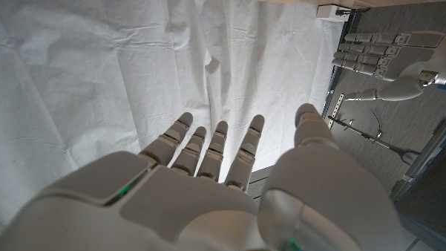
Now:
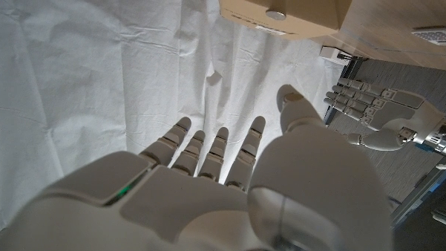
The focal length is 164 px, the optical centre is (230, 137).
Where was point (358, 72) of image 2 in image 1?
[358, 26]
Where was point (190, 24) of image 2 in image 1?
[178, 13]
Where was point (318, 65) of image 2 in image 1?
[316, 28]
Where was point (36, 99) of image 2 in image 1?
[50, 123]
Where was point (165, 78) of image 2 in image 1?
[165, 75]
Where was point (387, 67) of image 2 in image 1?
[389, 14]
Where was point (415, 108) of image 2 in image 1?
[433, 47]
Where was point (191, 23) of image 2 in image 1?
[179, 12]
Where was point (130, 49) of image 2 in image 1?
[126, 53]
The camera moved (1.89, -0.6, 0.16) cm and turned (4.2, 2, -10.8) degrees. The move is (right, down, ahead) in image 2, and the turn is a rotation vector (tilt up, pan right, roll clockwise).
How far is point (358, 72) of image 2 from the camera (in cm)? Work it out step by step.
Match in image 1: (358, 26)
Lens distortion: small, but non-square pixels can throw off triangulation
Depth by eye ≈ 179.4 cm
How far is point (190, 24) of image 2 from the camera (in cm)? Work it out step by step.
Match in image 1: (178, 13)
Lens distortion: small, but non-square pixels can throw off triangulation
Depth by eye ≈ 56.7 cm
